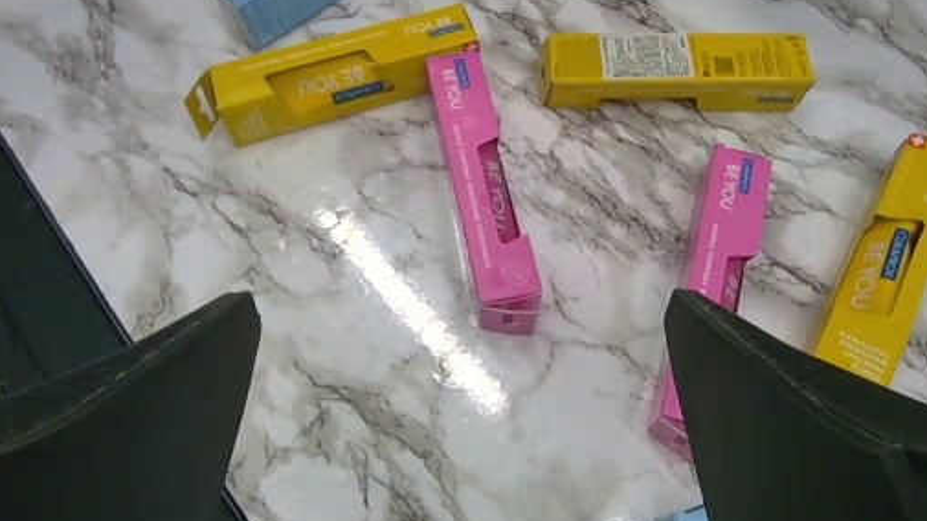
Prompt: How far would I have to move to get from the yellow carton at [268, 94] to the pink carton at [502, 259] in a straight line?
Response: 16.8 cm

Prompt: How long do you think the pink carton at [502, 259] is?
Response: Roughly 16.8 cm at its longest.

Prompt: I need the length of the yellow carton at [268, 94].
Response: About 17.5 cm, I think.

Prompt: width of the yellow carton at [268, 94]?
Response: About 4.7 cm across.

